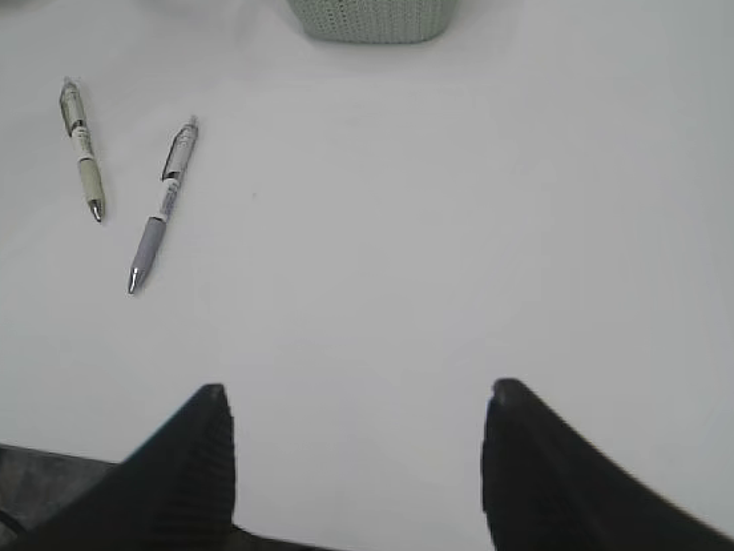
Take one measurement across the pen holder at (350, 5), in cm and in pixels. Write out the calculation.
Physical size ~ 12.3 cm
Edge pixels: (291, 6), (454, 6)
Apparent size = 454 - 291 = 163 px
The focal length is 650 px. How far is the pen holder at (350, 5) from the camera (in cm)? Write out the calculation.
Distance from the camera = focal length * physical size / apparent size = 650 * 12.3 / 163 = 49.0 cm
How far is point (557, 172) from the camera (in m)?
0.446
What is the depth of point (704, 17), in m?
0.498
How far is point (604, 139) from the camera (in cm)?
45.4
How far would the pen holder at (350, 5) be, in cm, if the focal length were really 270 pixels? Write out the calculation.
Distance from the camera = focal length * physical size / apparent size = 270 * 12.3 / 163 = 20.4 cm
